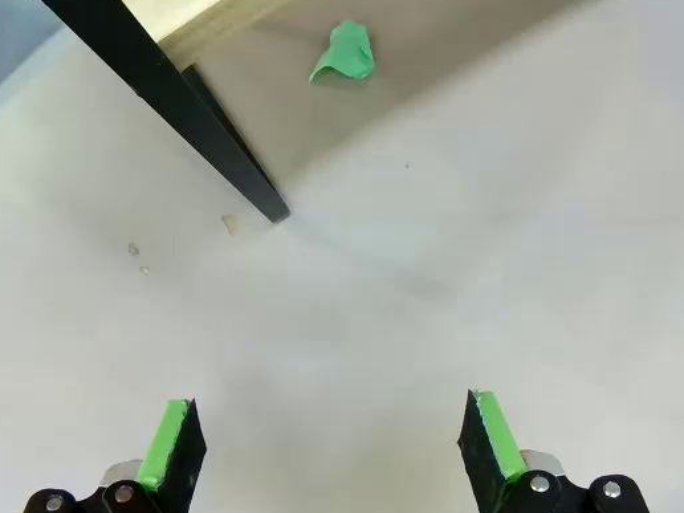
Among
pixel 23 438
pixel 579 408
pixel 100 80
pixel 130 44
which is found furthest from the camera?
pixel 100 80

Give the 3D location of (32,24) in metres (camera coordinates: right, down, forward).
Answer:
(-1.168, -0.900, 1.417)

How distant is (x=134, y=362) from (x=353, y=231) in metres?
0.141

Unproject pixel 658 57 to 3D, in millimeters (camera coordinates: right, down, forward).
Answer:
(208, -129, 247)

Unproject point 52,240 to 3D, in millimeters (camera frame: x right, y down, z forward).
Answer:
(-180, -11, 263)

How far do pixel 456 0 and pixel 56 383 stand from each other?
0.340m

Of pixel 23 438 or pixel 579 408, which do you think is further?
pixel 23 438

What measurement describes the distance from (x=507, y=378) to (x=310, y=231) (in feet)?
0.414

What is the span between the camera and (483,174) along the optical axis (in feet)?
0.807

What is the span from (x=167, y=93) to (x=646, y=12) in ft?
1.040

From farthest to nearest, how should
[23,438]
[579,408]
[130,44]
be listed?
1. [23,438]
2. [579,408]
3. [130,44]

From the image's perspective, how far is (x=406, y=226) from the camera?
0.245 metres

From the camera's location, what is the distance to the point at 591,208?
238 millimetres

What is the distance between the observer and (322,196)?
0.825 feet

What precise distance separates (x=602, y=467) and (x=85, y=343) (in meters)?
0.300

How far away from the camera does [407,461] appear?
0.227 m

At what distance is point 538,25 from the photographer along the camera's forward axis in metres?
0.257

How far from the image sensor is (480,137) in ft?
0.817

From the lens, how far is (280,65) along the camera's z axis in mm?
267

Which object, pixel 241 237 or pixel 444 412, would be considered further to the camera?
pixel 241 237

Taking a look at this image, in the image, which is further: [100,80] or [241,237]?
[100,80]

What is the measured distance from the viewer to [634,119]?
0.243 m

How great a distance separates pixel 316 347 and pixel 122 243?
0.416 feet
